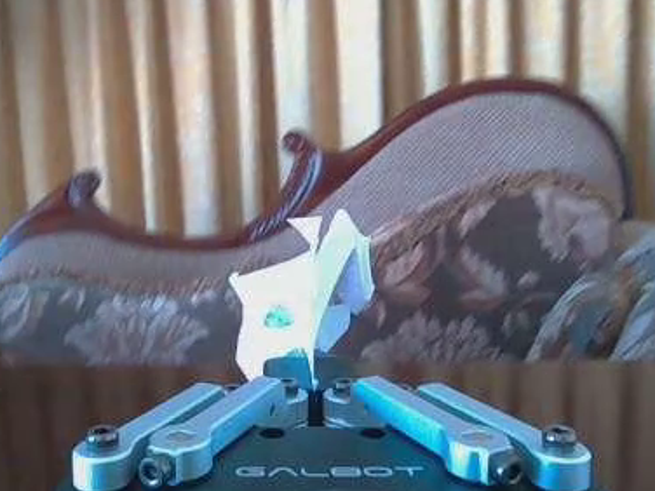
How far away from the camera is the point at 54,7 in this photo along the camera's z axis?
218.1cm

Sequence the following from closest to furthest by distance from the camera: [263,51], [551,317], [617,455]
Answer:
[617,455] → [551,317] → [263,51]

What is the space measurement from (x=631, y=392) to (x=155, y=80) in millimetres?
1988

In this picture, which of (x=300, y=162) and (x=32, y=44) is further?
(x=32, y=44)

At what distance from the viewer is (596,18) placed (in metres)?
2.173

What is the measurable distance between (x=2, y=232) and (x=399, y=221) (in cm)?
154.8

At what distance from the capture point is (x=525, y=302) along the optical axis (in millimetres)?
1432

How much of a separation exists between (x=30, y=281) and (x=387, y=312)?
82.0 centimetres

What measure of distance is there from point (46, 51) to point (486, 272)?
5.425 feet

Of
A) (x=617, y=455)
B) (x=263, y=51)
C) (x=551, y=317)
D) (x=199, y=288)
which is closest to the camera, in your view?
(x=617, y=455)

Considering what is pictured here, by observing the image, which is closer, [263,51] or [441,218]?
[441,218]

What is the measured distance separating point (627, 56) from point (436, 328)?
4.220 ft

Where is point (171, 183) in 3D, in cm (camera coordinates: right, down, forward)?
(-53.3, -21.2, 229.5)

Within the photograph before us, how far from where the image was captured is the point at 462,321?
4.732ft

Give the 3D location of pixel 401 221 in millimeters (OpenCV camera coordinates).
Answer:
(162, -53, 1524)

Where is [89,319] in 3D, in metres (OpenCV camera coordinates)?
(-0.535, 0.167, 1.506)

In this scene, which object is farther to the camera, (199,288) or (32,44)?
(32,44)

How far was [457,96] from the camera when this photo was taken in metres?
1.687

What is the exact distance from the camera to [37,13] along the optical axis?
7.169 ft

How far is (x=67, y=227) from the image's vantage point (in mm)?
1737

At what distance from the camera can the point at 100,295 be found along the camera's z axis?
154.1cm

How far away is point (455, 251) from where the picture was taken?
1.460 m

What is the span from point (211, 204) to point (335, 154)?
2.192ft
